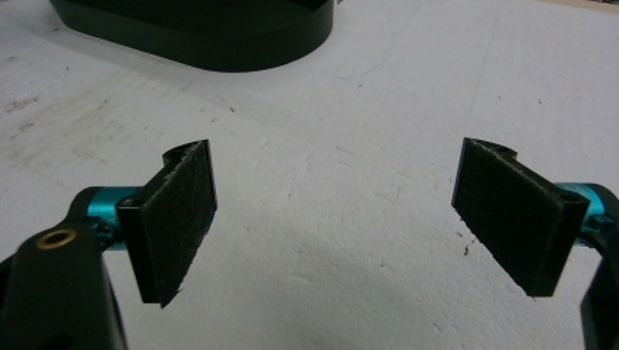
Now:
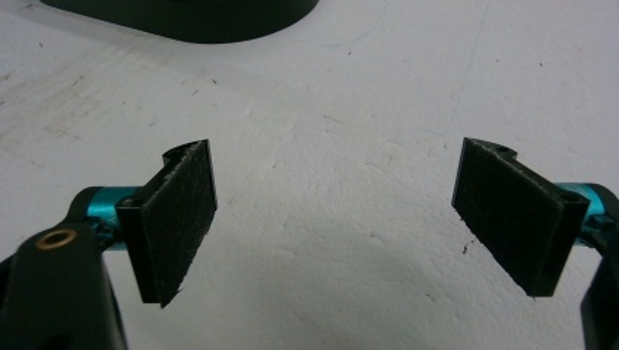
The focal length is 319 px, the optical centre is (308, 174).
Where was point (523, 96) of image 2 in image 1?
[523, 133]
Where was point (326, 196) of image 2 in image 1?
[338, 225]
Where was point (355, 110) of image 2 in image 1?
[365, 142]
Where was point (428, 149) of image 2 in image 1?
[434, 182]
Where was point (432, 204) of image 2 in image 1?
[439, 236]
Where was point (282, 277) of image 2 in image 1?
[298, 304]
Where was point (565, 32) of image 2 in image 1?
[563, 72]
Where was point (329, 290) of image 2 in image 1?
[342, 317]
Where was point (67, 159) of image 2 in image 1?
[94, 182]
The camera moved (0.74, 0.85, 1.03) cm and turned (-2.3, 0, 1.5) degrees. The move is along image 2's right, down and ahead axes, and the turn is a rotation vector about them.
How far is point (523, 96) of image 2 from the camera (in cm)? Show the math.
In image 1: (523, 133)
Lens distortion: small
Without the rotation = (523, 133) rotated by (2.3, 0, -1.5) degrees = (523, 114)
Disparity in y = 114 - 96 = 18 px
Pixels from centre = 114 - 174 = -60 px
Depth = (focal length · move down - pixels from centre · move ahead) / disparity = (319 · 0.85 - (-60) · 1.03) / 18 = (271.15 - (-61.8)) / 18 = 332.95 / 18 = 18.5 cm
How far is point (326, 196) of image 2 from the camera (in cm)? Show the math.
In image 1: (338, 225)
Lens distortion: small
Without the rotation = (338, 225) rotated by (2.3, 0, -1.5) degrees = (339, 211)
Disparity in y = 211 - 196 = 15 px
Pixels from centre = 211 - 174 = 37 px
Depth = (focal length · move down - pixels from centre · move ahead) / disparity = (319 · 0.85 - 37 · 1.03) / 15 = (271.15 - 38.11) / 15 = 233.04 / 15 = 15.5 cm
